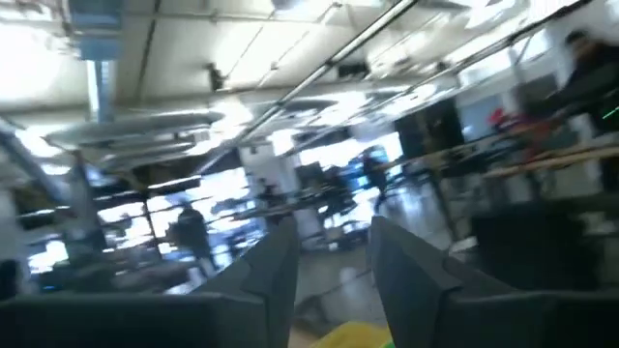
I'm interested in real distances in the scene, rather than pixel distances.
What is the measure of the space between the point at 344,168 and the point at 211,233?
226.2cm

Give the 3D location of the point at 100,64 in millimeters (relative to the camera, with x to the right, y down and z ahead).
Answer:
(-1983, -1071, 2982)

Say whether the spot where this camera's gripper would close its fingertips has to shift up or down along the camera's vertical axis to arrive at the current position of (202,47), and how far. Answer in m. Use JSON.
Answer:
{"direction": "up", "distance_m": 1.452}

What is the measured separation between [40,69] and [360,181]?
4.04m

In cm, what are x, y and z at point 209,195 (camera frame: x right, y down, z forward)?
(-150.9, 30.8, 485.7)

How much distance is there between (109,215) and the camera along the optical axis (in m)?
4.34

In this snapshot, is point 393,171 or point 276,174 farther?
point 276,174

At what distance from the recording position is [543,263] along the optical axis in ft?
6.64

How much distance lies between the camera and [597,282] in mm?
1938

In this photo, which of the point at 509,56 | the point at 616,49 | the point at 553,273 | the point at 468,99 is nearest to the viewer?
the point at 553,273

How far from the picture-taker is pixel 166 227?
14.650 ft

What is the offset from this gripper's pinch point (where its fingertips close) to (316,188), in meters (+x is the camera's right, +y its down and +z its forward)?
(0.145, 0.174, 4.866)

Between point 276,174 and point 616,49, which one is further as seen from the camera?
point 276,174

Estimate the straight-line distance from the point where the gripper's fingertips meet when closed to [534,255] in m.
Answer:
2.51

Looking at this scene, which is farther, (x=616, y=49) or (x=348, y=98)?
(x=348, y=98)

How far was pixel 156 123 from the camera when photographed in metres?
4.25

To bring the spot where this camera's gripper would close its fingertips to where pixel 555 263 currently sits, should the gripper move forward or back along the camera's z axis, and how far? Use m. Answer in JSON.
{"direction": "forward", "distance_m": 1.873}

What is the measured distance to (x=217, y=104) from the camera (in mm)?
4519

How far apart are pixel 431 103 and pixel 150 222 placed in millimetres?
4436

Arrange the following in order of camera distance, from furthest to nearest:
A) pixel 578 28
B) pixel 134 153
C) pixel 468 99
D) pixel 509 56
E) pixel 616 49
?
pixel 134 153 → pixel 468 99 → pixel 509 56 → pixel 578 28 → pixel 616 49

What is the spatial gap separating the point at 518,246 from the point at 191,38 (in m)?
3.50

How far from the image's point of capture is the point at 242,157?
5.14 metres

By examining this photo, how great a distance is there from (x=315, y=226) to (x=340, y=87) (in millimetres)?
2164

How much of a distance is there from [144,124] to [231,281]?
469.9cm

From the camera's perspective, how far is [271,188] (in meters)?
5.01

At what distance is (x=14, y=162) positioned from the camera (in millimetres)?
3449

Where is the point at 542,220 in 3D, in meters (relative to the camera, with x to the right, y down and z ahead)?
(1.545, 0.296, 2.040)
